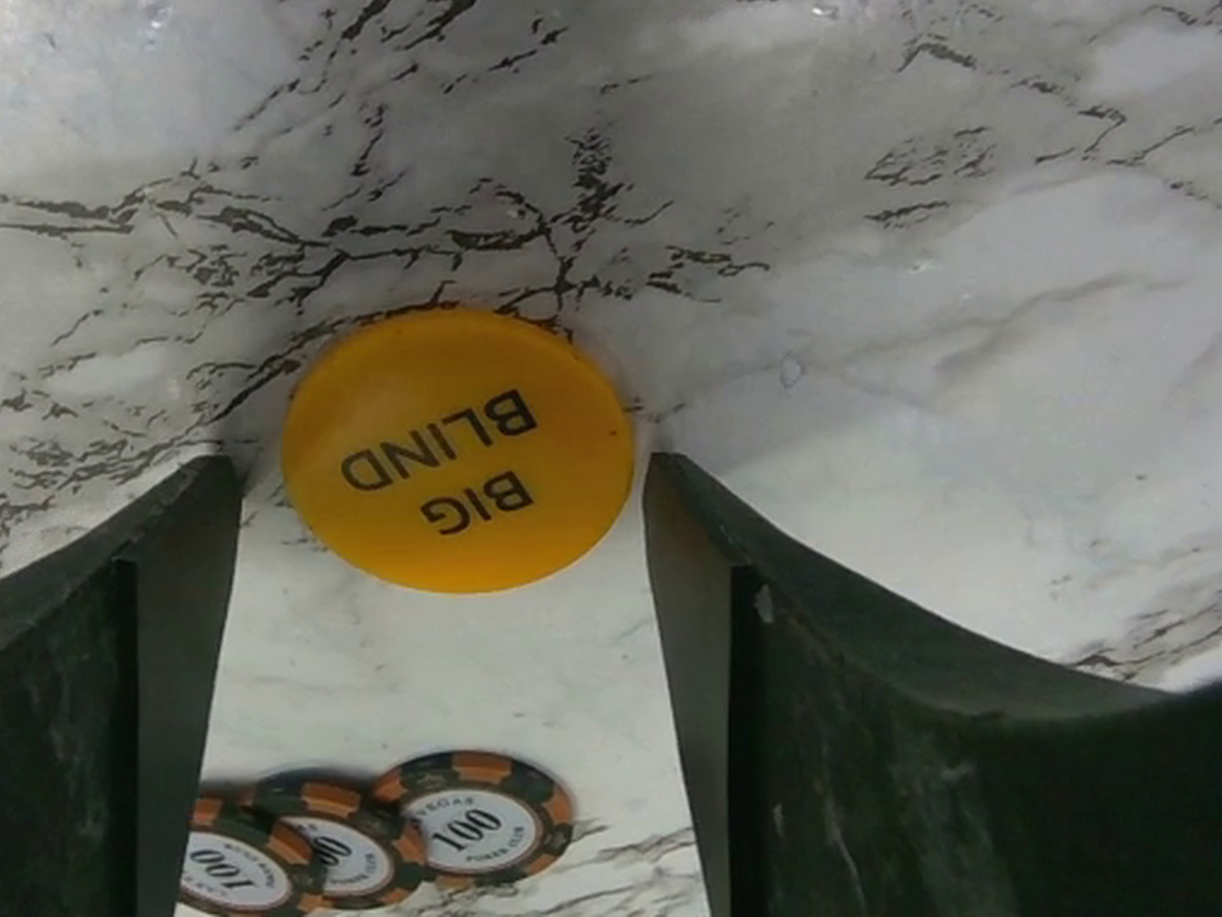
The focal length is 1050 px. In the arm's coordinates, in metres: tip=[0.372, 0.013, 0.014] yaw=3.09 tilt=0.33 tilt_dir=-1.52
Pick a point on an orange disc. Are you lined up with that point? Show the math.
Orange disc: pixel (458, 431)
Where the gripper would land: (445, 475)
Offset right in the picture: about 0.003 m
Offset up in the picture: about 0.009 m
Picture right, in the arm's axes = (cos(yaw), sin(yaw)) = (cos(3.09), sin(3.09)) = (-0.999, 0.052)
Picture up, in the arm's axes = (-sin(yaw), cos(yaw)) = (-0.052, -0.999)
Move = offset right * picture right + offset up * picture up = 0.003 * (-0.999, 0.052) + 0.009 * (-0.052, -0.999) = (-0.003, -0.009) m
New position = tip + move = (0.372, 0.013) + (-0.003, -0.009) = (0.369, 0.004) m
Distance to move = sqrt((-0.003)^2 + (-0.009)^2) = 0.009 m
Lined up (within 0.02 m)? 0.009 < 0.02, so yes
